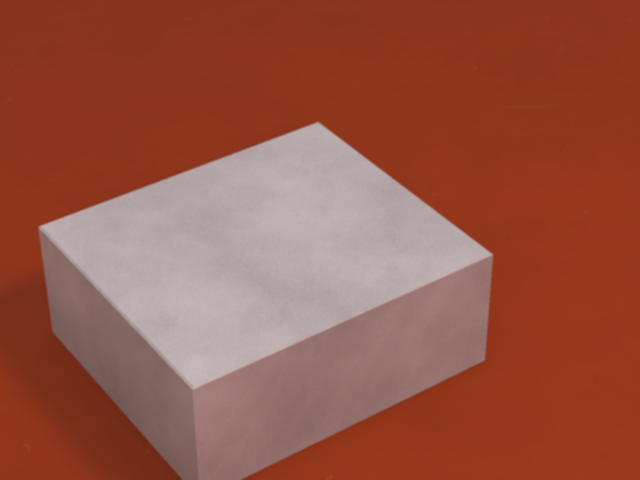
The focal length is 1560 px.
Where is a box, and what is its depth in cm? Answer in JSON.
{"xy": [265, 301], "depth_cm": 57.1}
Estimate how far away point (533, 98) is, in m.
0.791
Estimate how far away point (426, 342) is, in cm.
59.8
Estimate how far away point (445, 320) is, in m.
0.598
